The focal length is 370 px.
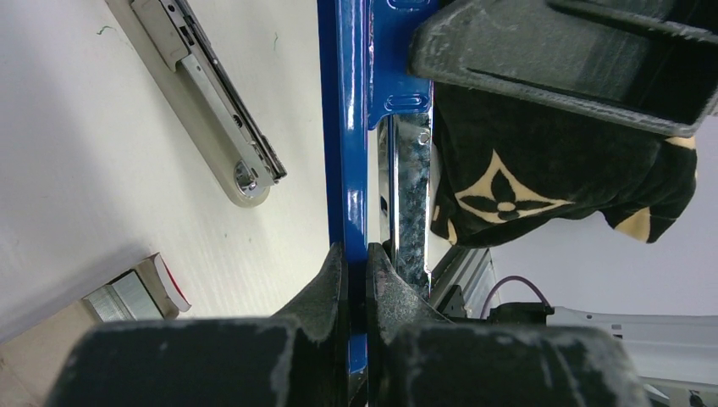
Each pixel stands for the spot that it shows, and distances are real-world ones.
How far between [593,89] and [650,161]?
17.95 inches

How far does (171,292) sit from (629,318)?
1.373ft

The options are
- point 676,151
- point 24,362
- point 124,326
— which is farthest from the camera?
point 676,151

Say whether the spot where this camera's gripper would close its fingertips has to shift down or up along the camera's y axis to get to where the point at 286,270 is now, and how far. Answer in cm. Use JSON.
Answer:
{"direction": "down", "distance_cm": 3.5}

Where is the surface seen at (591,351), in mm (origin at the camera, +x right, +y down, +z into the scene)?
(20, 13, 32)

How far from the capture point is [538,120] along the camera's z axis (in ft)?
1.488

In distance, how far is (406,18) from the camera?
0.099m

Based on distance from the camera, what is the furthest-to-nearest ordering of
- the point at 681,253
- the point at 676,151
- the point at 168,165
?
the point at 681,253 → the point at 676,151 → the point at 168,165

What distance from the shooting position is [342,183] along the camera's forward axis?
0.112 meters

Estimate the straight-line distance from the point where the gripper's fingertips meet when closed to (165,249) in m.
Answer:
0.134

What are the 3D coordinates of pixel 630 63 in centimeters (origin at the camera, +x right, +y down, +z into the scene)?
(7.5, -4.0, 10.2)

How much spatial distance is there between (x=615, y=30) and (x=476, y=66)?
0.040 metres

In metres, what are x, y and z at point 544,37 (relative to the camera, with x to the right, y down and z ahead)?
(0.046, -0.043, 0.094)

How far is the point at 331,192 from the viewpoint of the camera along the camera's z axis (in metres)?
0.116

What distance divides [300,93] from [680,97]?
0.920ft

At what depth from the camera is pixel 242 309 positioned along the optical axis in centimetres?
25.5

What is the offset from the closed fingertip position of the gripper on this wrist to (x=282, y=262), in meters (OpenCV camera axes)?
(-0.064, 0.027, 0.142)

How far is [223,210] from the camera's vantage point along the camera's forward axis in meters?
0.252

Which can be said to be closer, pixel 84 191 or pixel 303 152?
pixel 84 191

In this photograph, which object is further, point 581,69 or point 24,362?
point 24,362

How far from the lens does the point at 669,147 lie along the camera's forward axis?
44.8 cm

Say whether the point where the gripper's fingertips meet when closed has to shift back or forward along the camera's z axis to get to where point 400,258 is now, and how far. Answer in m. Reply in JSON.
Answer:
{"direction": "back", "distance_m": 0.019}

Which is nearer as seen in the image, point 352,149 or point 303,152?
point 352,149

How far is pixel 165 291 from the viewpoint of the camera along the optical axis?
0.205 m

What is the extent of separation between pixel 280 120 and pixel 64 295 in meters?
0.189

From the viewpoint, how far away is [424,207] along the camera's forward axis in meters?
0.125

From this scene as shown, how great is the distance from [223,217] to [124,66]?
106mm
